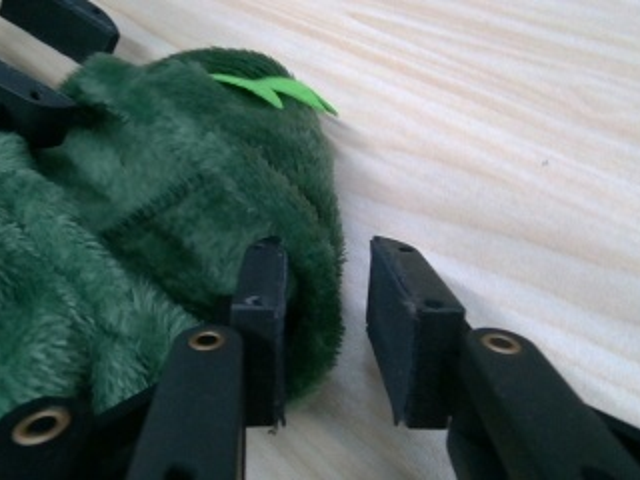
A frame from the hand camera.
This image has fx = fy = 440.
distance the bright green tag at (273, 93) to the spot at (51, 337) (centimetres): 8.1
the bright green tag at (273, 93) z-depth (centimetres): 11.8
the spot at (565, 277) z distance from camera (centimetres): 12.7
